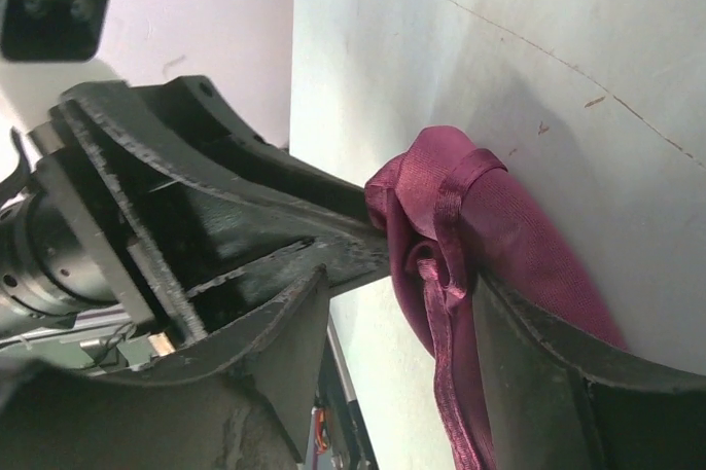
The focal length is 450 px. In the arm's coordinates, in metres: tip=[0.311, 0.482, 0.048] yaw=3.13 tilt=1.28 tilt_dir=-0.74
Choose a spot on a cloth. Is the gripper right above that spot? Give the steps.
Cloth: pixel (460, 217)
Spot straight below the gripper: (481, 263)
Error right in the image ≈ 0.024 m (as if seen from straight overhead; perspective puts the point's pixel left of the landing spot)
Error up in the image ≈ 0.023 m
Image right, in the arm's axes = (cos(yaw), sin(yaw)) = (cos(3.13), sin(3.13)) = (-1.000, 0.012)
Image up, in the arm's axes = (-sin(yaw), cos(yaw)) = (-0.012, -1.000)
Move = error right * image right + error up * image up = 0.024 * (-1.000, 0.012) + 0.023 * (-0.012, -1.000) = (-0.024, -0.023) m
Goal = tip + move = (0.311, 0.482) + (-0.024, -0.023) = (0.287, 0.459) m
Length of the move = sqrt((-0.024)^2 + (-0.023)^2) = 0.033 m
Lined up (within 0.02 m)? 0.033 >= 0.02, so no
